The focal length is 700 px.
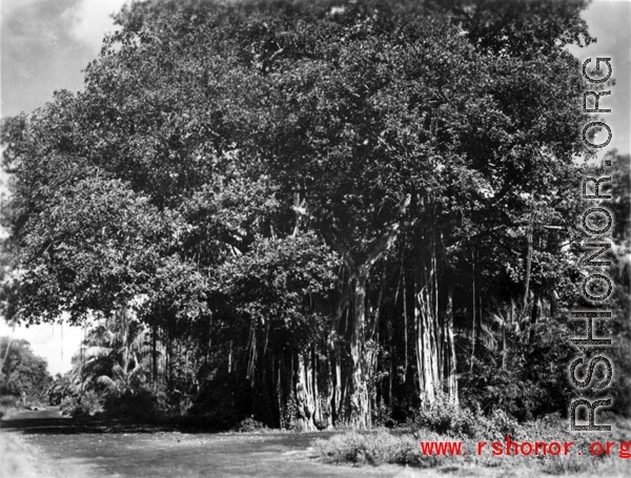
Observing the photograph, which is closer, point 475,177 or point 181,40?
point 475,177

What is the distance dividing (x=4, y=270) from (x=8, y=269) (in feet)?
0.34

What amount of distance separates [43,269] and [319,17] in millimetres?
8833

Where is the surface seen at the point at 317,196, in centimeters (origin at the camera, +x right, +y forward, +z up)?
(4, 1750, 105)

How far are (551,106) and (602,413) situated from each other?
777cm

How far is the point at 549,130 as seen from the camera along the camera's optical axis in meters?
15.7

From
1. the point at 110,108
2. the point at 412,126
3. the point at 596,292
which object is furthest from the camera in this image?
the point at 110,108

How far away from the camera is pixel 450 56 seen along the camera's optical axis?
49.8ft

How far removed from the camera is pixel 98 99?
17.9m

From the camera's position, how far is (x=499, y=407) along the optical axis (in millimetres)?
13578

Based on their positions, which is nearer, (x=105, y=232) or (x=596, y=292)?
(x=596, y=292)

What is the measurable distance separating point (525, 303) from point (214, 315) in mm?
7911

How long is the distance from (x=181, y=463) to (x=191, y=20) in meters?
12.2

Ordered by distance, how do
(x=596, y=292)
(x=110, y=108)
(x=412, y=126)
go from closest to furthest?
(x=596, y=292) < (x=412, y=126) < (x=110, y=108)

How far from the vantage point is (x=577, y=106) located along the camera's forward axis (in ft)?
52.1

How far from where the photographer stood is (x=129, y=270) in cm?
1538

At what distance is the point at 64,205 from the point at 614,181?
37.8 feet

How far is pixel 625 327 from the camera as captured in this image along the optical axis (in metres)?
11.8

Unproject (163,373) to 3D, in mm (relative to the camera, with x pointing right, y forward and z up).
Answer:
(-7121, 32969, -6308)

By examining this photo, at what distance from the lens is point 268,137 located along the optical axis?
56.3 feet

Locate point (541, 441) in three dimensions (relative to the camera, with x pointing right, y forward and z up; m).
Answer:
(3.17, 9.89, -2.85)

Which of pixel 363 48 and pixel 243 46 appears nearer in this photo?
pixel 363 48

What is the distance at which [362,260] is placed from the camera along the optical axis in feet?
62.4
